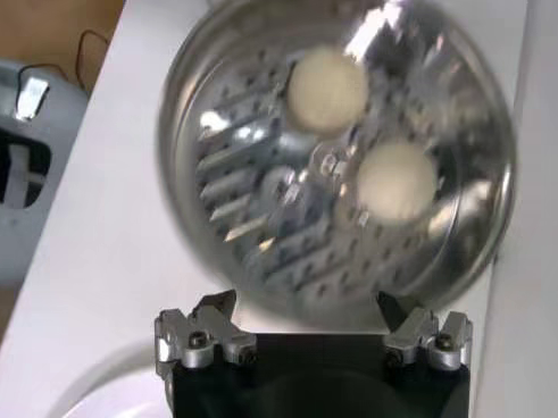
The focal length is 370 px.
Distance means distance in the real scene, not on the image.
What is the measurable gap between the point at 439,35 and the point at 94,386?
52.1 cm

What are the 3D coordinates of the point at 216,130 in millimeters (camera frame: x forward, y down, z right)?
(353, -74, -59)

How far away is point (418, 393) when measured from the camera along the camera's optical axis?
0.13 meters

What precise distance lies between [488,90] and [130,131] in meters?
0.41

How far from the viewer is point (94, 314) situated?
0.45 m

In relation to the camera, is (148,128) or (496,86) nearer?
(496,86)

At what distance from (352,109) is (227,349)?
257mm

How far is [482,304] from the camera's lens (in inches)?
20.34

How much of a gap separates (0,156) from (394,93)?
3.019ft

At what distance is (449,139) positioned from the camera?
377 mm

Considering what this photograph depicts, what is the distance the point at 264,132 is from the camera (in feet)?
1.18

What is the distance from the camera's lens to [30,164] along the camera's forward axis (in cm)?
92.3

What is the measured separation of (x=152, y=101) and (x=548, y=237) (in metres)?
0.54

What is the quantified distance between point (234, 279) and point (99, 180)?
259 millimetres

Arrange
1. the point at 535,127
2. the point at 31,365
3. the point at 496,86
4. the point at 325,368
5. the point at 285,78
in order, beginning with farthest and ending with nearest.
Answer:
the point at 535,127
the point at 31,365
the point at 285,78
the point at 496,86
the point at 325,368

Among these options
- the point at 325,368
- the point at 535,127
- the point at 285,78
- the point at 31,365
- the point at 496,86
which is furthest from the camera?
the point at 535,127

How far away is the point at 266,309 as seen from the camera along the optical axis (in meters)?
0.32

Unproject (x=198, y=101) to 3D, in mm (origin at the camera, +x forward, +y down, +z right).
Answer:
(339, -97, -73)

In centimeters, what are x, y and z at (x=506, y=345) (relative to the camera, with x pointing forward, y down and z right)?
(48.0, 18.1, 30.2)

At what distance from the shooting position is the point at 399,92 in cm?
38.3

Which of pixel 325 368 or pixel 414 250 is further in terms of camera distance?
pixel 414 250

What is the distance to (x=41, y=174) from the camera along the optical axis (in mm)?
932

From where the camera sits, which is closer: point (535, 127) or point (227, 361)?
point (227, 361)
